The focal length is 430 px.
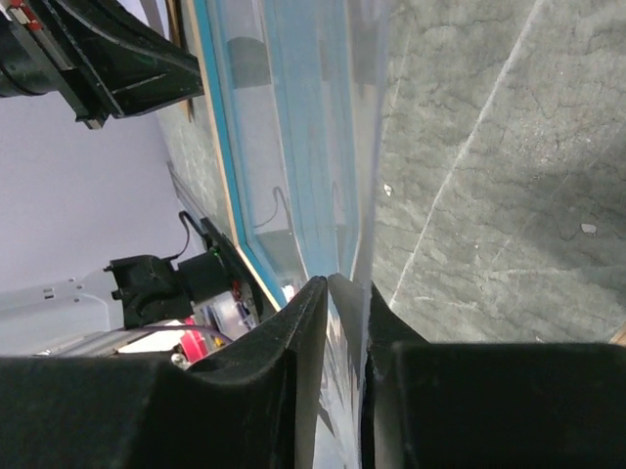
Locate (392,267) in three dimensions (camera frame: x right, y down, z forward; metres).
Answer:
(0.043, 0.017, 0.224)

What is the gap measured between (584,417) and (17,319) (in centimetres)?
55.8

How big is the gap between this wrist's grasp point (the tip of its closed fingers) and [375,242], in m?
0.086

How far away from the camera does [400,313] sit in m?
0.234

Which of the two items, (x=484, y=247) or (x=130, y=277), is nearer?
(x=484, y=247)

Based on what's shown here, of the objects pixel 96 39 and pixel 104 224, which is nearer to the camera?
pixel 96 39

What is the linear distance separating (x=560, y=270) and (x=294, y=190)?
176mm

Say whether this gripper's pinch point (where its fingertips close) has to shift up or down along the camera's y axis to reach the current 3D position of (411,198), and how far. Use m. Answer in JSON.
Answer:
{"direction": "up", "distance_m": 0.034}

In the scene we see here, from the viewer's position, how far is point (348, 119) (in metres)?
0.190

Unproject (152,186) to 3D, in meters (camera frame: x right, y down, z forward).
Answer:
(-0.292, -0.089, 0.811)

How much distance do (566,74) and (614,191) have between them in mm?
34

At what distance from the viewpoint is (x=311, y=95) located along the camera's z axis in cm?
21.5

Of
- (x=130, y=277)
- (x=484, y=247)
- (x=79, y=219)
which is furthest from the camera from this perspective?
(x=79, y=219)

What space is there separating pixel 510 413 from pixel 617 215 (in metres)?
0.104

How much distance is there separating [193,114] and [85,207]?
38.1 cm

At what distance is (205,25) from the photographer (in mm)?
302

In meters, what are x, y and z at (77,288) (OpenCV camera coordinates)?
(-0.266, 0.062, 0.511)

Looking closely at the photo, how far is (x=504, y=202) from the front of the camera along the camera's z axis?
0.140 metres

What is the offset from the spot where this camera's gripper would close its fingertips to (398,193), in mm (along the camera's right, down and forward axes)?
(30, -37, 45)

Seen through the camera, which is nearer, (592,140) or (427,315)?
(592,140)

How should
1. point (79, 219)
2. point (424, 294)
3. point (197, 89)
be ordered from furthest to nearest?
1. point (79, 219)
2. point (197, 89)
3. point (424, 294)

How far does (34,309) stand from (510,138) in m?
0.516

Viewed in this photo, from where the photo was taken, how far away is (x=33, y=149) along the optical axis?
692 mm

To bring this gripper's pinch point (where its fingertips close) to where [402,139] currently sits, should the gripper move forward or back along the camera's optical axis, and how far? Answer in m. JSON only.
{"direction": "forward", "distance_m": 0.027}

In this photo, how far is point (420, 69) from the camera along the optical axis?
0.502 feet

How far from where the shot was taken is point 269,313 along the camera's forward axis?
531 millimetres

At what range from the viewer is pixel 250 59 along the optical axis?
27.1cm
